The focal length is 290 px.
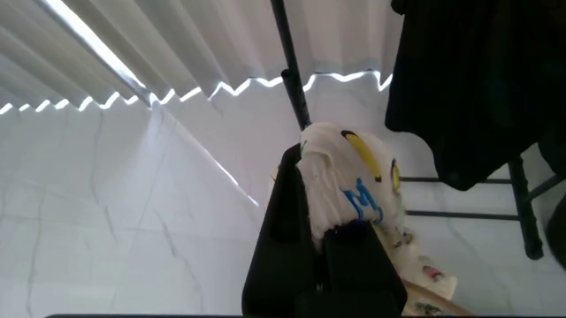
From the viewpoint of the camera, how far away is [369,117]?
1.355 meters

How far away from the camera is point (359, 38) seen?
122.8cm

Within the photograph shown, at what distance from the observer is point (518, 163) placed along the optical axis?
3.560 feet

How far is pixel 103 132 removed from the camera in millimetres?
1720

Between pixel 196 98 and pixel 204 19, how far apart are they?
0.526 metres

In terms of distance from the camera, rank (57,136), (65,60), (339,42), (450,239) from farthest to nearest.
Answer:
(57,136) > (65,60) > (339,42) > (450,239)

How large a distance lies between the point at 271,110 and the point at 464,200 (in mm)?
955

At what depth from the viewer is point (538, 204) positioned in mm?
1022

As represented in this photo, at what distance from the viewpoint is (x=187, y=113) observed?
1623 millimetres

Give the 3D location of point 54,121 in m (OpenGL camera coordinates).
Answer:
(-1.485, 0.263, -1.858)

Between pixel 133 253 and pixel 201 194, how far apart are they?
1.334 ft

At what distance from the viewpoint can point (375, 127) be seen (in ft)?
4.352

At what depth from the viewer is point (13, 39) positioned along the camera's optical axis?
1.398 m

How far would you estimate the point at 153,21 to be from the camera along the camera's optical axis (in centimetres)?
120.9

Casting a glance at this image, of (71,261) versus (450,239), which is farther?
(71,261)

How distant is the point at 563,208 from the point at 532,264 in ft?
0.699

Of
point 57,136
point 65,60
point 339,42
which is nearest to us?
point 339,42

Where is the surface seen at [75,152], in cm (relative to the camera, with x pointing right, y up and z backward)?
(-122.8, 5.4, -169.8)

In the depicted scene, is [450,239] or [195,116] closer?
[450,239]

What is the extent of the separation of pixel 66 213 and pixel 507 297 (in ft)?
6.528

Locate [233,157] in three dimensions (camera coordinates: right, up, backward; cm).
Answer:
(-23.3, 1.8, -142.8)

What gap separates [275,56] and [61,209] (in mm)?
1400

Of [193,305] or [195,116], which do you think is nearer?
[193,305]
